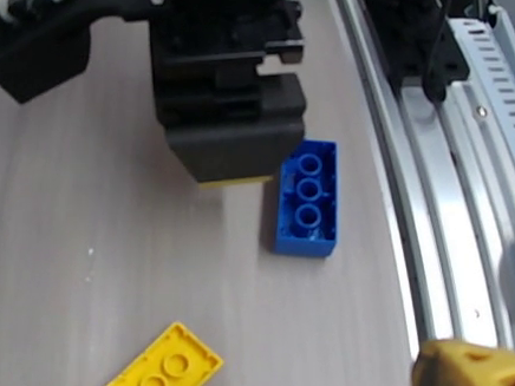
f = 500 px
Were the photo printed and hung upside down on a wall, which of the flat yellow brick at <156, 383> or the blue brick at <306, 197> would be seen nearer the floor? The blue brick
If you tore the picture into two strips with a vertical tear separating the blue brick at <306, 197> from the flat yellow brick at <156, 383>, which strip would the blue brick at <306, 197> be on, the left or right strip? Right
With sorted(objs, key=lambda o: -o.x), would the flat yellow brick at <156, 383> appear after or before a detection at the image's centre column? After
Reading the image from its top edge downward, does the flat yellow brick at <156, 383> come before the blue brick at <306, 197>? No
